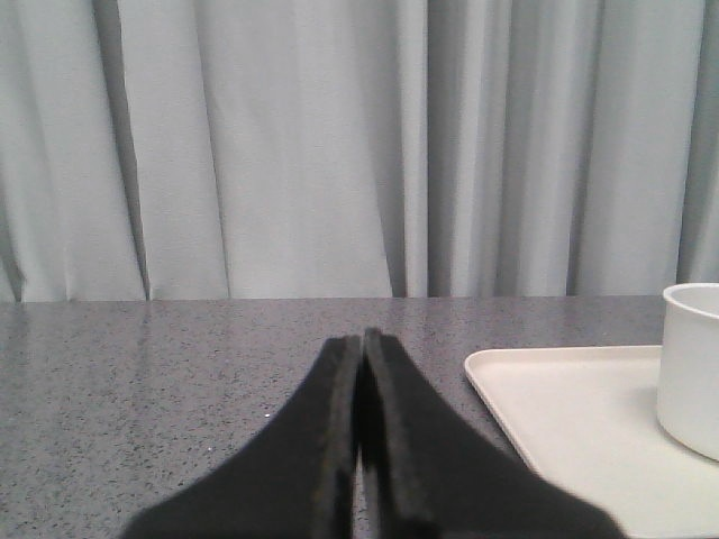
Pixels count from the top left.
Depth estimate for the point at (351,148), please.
614 mm

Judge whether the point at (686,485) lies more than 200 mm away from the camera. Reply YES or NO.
YES

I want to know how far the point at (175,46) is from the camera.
563 mm

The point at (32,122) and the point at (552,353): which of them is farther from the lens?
the point at (32,122)

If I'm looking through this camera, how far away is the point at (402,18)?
601 mm

